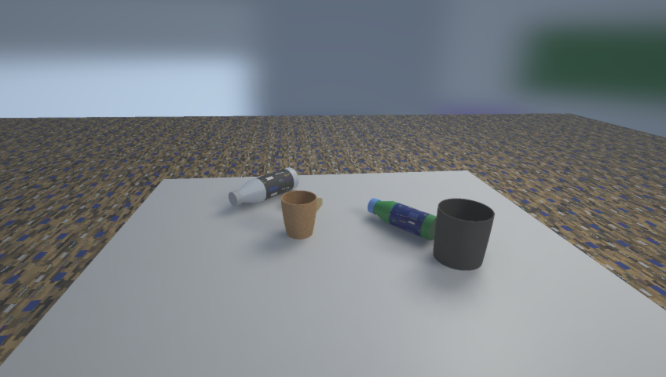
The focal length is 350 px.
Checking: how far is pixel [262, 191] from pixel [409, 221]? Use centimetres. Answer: 30.7
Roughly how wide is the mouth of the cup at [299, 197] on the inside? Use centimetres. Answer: 5.9
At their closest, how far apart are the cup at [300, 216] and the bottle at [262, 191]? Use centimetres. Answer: 11.2
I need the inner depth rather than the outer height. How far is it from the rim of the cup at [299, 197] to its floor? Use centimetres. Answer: 6.6
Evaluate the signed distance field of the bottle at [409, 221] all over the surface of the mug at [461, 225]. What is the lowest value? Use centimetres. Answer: 1.5
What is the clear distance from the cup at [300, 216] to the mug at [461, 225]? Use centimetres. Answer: 20.1
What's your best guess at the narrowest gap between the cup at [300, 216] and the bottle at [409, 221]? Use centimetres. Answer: 11.5
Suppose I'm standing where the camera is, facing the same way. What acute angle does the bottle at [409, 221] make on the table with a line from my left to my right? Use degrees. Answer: 43
